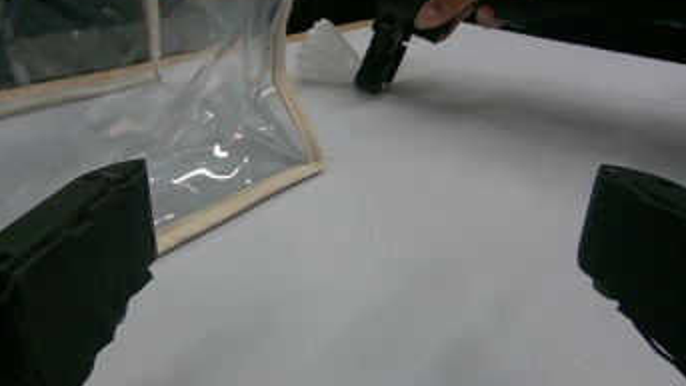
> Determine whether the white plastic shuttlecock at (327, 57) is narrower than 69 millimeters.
Yes
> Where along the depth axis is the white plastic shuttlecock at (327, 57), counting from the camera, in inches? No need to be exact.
17 inches
